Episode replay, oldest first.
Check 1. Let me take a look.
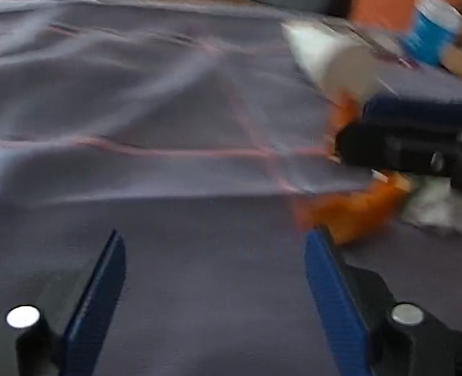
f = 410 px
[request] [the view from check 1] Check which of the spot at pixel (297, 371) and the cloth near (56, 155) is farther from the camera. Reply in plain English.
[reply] My answer is the cloth near (56, 155).
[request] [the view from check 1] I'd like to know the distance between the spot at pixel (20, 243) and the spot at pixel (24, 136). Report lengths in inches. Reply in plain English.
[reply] They're about 2.7 inches apart.
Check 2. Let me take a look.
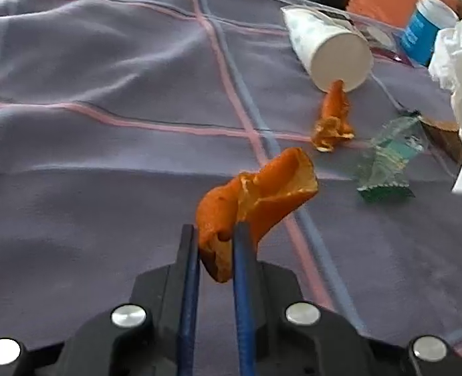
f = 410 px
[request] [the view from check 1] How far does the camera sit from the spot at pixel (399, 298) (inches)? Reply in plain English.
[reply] The depth is 7.2 inches.
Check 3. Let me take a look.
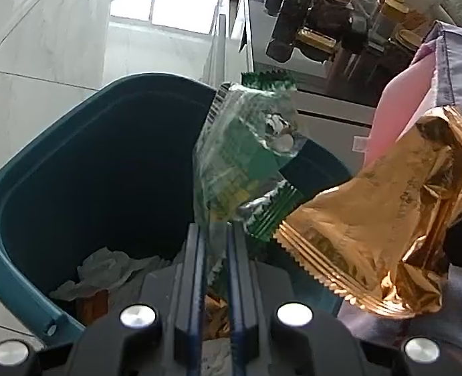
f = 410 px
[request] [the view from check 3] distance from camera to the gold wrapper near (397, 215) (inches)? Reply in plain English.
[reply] Estimated at 6.3 inches.
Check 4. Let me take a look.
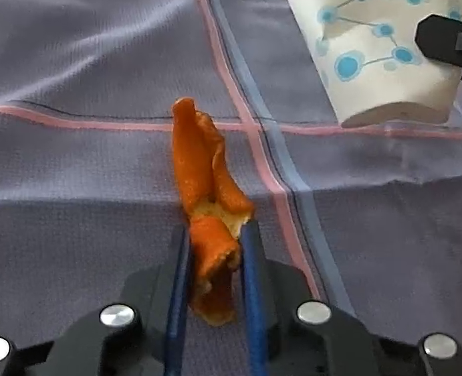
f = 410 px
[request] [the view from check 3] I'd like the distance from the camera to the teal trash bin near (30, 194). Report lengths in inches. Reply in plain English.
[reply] About 8.8 inches.
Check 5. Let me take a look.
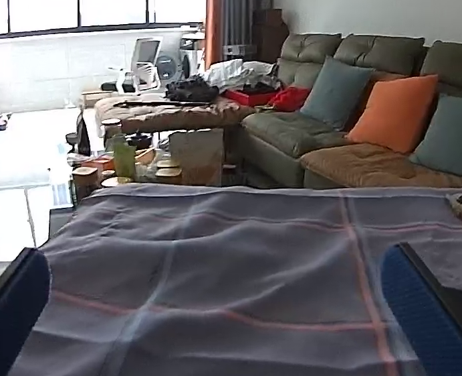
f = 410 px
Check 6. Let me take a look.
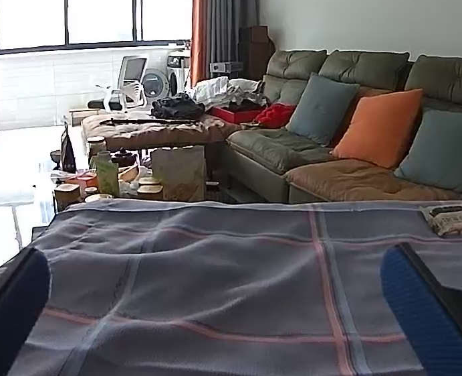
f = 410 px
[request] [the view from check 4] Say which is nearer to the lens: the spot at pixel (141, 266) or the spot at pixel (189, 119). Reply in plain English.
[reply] That's the spot at pixel (141, 266).
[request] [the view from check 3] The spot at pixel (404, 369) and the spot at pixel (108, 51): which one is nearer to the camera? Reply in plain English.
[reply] Going with the spot at pixel (404, 369).
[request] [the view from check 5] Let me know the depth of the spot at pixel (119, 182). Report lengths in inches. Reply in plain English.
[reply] The camera is 44.9 inches from the spot at pixel (119, 182).
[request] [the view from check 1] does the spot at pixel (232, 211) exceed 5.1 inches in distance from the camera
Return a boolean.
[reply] true
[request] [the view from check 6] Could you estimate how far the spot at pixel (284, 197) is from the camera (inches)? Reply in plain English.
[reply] It's roughly 74.2 inches from the lens.
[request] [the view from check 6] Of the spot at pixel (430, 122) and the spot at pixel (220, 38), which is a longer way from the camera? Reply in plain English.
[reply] The farther one is the spot at pixel (220, 38).
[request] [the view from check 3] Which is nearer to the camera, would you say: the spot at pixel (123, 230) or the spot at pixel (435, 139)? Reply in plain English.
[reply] The spot at pixel (435, 139) is nearer the lens.
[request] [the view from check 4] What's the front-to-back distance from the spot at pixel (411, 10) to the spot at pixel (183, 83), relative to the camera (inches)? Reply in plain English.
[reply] Around 1.5 inches, I think.
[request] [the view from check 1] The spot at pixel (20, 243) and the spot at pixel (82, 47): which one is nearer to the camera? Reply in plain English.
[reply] The spot at pixel (20, 243).
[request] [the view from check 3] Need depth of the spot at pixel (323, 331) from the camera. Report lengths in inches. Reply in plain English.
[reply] 3.2 inches or so.
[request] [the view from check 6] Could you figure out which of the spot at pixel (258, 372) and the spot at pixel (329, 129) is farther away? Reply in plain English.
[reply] Probably the spot at pixel (329, 129).
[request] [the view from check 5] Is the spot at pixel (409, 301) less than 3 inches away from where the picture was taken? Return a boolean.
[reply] false
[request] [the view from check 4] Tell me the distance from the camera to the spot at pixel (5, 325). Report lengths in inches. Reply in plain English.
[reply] Estimated at 4.1 inches.
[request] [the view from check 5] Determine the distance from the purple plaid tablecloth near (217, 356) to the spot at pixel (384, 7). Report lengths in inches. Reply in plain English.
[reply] Around 102.2 inches, point to point.
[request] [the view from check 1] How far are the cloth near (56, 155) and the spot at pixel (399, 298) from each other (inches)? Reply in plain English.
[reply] Looks like 7.2 inches.
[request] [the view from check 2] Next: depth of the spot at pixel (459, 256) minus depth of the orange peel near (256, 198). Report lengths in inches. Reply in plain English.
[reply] Roughly 3.9 inches.
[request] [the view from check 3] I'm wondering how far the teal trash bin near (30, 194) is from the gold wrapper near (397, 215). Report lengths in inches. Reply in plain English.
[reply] My estimate is 7.8 inches.
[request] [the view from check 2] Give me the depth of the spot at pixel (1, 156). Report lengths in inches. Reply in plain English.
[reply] Roughly 6.4 inches.
